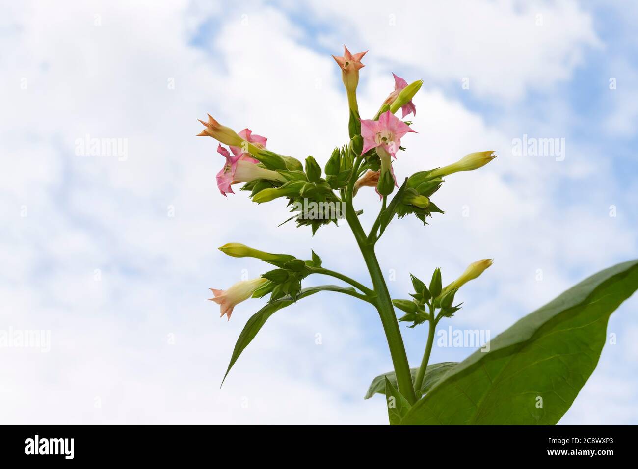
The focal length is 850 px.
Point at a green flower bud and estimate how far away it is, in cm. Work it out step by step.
Position in the image: (252, 252)
Edge pixels: (219, 247), (294, 258)
Size in the image = sqrt((294 - 219)**2 + (258 - 247)**2) = 76 px
Real size ~ 4.6 cm
Distance from the camera = focal length * real size / size in the image = 850 * 4.6 / 76 = 51.4 cm
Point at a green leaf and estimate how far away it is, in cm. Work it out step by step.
Position in the image: (266, 314)
Edge pixels: (221, 381), (336, 285)
Size in the image = sqrt((336 - 221)**2 + (381 - 285)**2) = 150 px
Real size ~ 8.5 cm
Distance from the camera = focal length * real size / size in the image = 850 * 8.5 / 150 = 48.2 cm
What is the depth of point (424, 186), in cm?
50.4
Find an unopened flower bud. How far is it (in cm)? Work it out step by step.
Position in the image: (465, 163)
Edge pixels: (429, 175), (495, 154)
Size in the image = sqrt((495 - 429)**2 + (175 - 154)**2) = 69 px
Real size ~ 4.4 cm
Distance from the camera = focal length * real size / size in the image = 850 * 4.4 / 69 = 54.2 cm
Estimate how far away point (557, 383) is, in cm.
43.3
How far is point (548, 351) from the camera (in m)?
0.42
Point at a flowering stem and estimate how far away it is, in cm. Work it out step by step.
Position in the image: (382, 305)
Edge pixels: (357, 161), (412, 403)
Size in the image = sqrt((412 - 357)**2 + (403 - 161)**2) = 248 px
Real size ~ 13.9 cm
Distance from the camera = focal length * real size / size in the image = 850 * 13.9 / 248 = 47.6 cm
